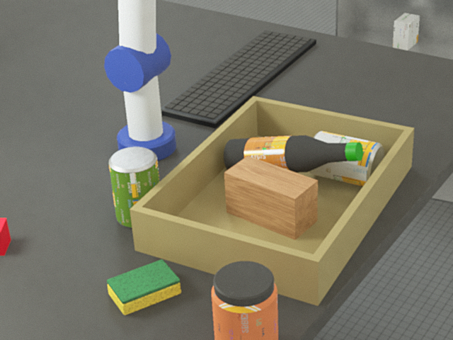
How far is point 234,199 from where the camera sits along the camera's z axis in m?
1.357

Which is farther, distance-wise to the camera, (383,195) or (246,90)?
(246,90)

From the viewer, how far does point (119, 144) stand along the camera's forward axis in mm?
1542

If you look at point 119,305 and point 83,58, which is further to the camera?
point 83,58

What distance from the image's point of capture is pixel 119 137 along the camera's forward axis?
1.545 meters

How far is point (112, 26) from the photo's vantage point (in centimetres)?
209.1

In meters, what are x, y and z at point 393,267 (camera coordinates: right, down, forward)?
(0.431, 0.251, 2.243)

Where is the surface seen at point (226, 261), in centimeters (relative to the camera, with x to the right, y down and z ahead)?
(-0.1, 13.0, 123.0)

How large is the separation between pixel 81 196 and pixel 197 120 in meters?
0.301

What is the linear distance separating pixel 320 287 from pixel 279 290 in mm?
62

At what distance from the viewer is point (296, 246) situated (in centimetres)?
129.7

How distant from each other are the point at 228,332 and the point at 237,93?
2.440ft

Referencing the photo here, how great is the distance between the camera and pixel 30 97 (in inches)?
70.13

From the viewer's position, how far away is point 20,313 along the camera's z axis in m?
1.202

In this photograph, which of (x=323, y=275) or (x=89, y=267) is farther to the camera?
(x=89, y=267)

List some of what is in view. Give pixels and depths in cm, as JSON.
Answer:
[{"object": "block", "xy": [271, 197], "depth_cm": 130.2}, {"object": "can", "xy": [132, 179], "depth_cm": 131.0}]

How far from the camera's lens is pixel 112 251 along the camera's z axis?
4.310 ft

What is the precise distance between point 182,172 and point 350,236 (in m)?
0.289
